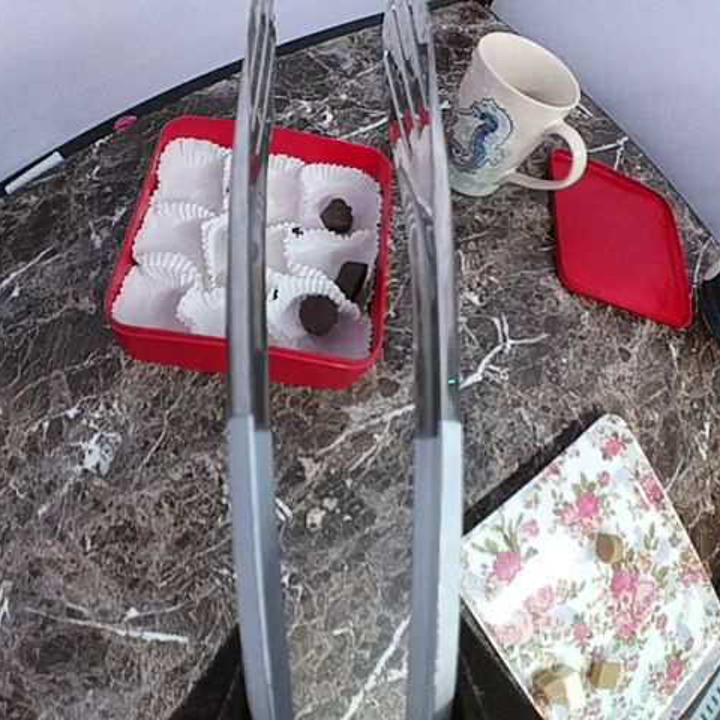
A person stands in front of the camera, facing it. Which of their hands, right or left, is nearer to the cream mug?
left
To move the floral tray at (551, 606) toward the frame edge it is already nearest, should the wrist yaw right or left?
left
Suppose a robot drags the red box at (188, 351) a little to the right. Relative to the image, is that toward the centre or away from the centre?
toward the centre
